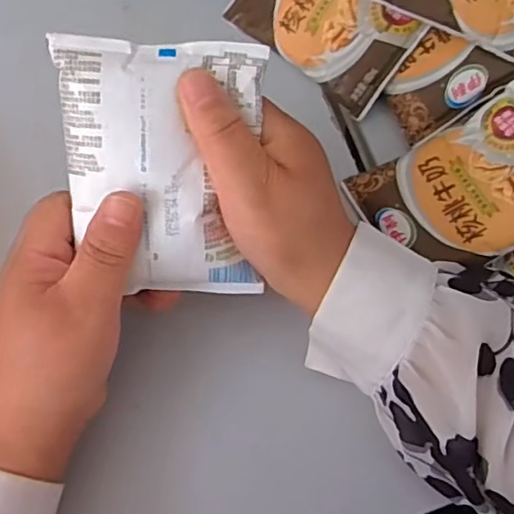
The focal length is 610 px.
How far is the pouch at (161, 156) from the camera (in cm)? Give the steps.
Endpoints: (157, 45), (157, 291)
Physical span ≈ 12.0 cm
Span in pixels = 291 - 45 = 246 px
Depth = focal length * physical span / span in pixels = 610 * 12.0 / 246 = 29.8 cm
